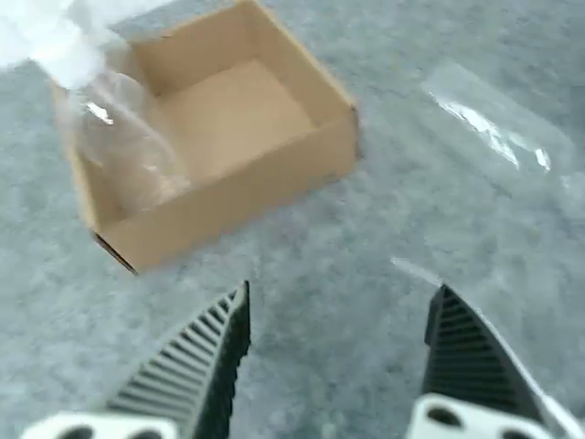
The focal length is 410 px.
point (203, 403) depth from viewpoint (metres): 0.08
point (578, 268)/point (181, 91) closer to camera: point (578, 268)
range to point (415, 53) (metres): 0.34
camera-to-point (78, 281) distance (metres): 0.28
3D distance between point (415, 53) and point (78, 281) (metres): 0.31
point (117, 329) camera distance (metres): 0.26
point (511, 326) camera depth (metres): 0.21
